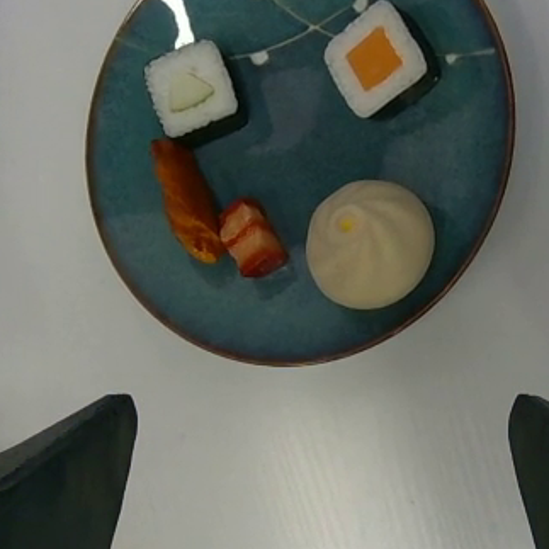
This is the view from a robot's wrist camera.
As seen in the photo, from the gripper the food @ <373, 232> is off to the right.
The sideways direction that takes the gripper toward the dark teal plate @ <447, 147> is right.
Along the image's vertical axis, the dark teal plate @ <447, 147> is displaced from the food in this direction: up.
